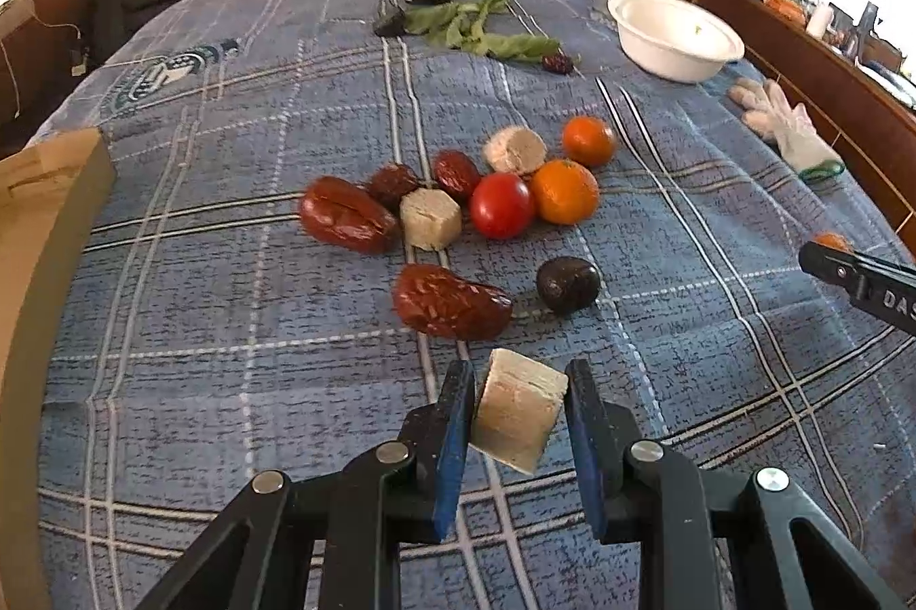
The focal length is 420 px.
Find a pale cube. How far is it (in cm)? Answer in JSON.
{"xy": [520, 412], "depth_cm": 10.1}
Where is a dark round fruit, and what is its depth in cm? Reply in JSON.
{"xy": [569, 283], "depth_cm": 16.8}
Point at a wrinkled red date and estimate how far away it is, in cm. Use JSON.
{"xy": [450, 310], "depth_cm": 14.6}
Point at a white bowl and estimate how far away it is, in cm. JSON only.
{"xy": [676, 36], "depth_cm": 40.5}
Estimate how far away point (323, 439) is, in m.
0.123
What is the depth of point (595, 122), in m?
0.241
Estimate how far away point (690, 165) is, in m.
0.263
